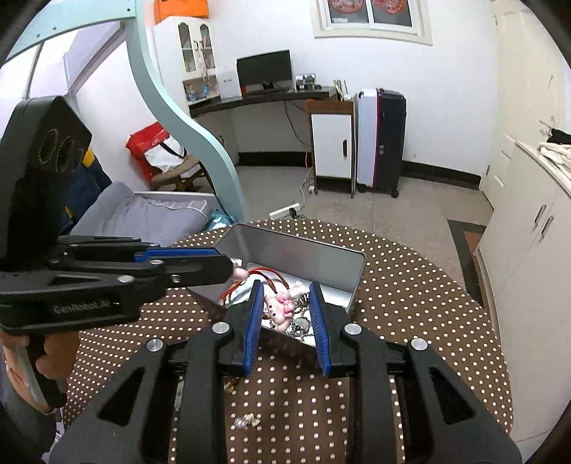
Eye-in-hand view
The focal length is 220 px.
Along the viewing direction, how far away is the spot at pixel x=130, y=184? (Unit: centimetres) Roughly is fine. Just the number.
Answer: 137
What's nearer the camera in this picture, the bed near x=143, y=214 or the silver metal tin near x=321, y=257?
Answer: silver metal tin
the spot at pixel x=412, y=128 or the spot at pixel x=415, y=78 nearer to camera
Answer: spot at pixel x=415, y=78
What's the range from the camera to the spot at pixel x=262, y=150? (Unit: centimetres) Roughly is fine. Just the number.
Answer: 223
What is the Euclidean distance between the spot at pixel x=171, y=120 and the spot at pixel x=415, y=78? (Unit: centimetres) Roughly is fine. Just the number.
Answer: 184
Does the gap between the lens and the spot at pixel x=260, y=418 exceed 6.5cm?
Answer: Yes
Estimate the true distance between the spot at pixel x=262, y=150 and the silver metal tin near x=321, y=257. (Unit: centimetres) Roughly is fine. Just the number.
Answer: 223
